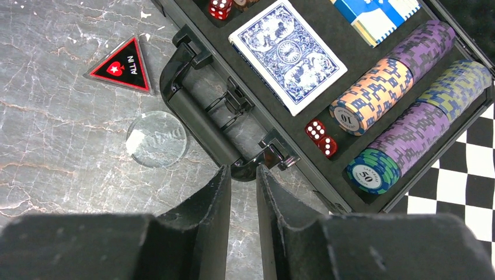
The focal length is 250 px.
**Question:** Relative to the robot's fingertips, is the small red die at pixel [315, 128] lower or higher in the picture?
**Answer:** In the picture, the small red die at pixel [315, 128] appears higher than the robot's fingertips.

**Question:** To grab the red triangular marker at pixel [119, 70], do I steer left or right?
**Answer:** Confirmed: left.

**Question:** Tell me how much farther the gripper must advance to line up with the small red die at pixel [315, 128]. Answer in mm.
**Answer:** About 72 millimeters.

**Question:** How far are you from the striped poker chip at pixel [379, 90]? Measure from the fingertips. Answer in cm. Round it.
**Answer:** 15 centimeters in a straight line.

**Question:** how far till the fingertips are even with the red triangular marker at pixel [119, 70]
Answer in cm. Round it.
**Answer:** 13 centimeters forward.

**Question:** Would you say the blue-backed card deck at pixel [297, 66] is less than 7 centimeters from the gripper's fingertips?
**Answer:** No

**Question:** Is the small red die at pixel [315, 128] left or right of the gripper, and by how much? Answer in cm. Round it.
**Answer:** Probably 6 centimeters to the right.

